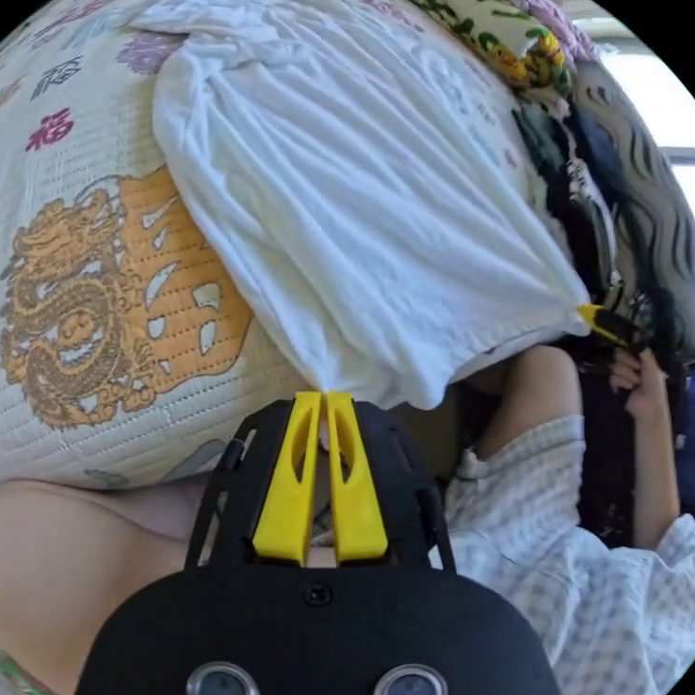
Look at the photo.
1. I wonder if the spot at (218, 424) is further away from the camera than the spot at (543, 342). (yes/no)
No.
2. Tell me how far into the scene the spot at (488, 524) sits, measured from the camera. Use centimeters. Just the number.
26.3
3. When you look at this photo, can you tell me which of the two, the spot at (153, 405) or the spot at (373, 509), is positioned farther away from the camera that took it?
spot at (153, 405)
